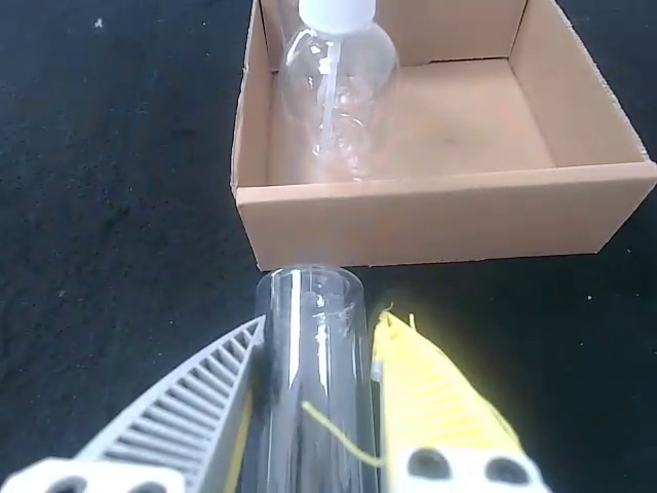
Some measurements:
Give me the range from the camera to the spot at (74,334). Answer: Close to 20.5 cm.
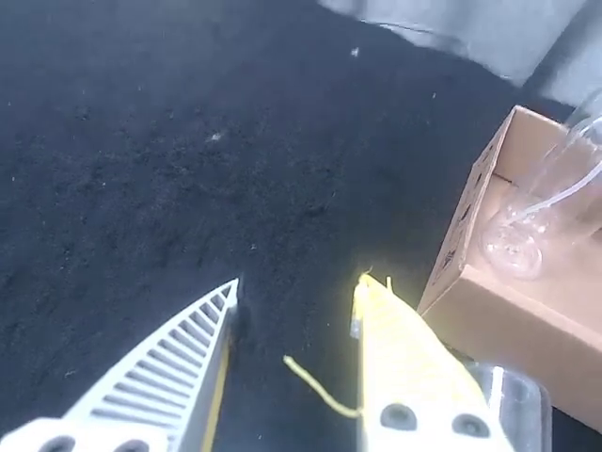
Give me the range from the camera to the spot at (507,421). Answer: Close to 16.4 cm.
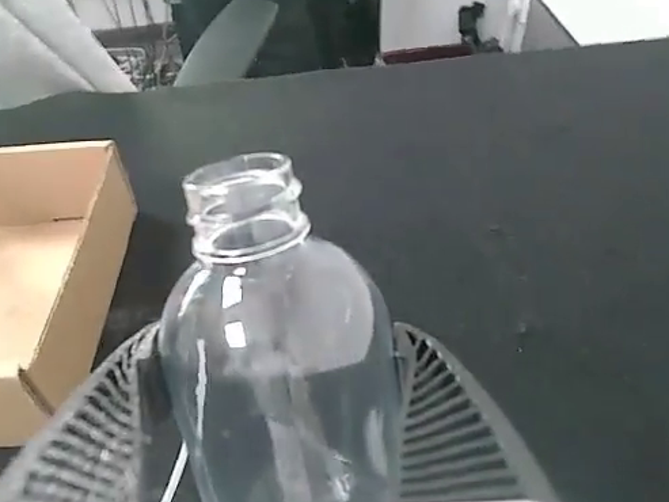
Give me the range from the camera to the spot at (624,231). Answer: Close to 29.3 cm.
